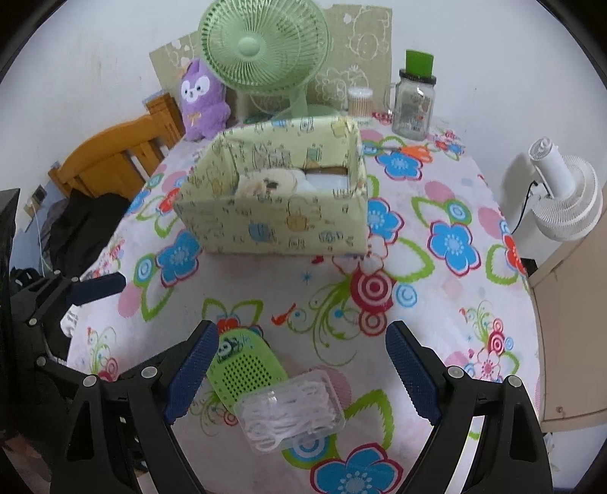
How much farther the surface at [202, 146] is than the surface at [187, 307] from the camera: 8.5 inches.
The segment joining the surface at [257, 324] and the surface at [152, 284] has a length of 6.9 inches.
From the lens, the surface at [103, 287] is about 5.5 inches away.
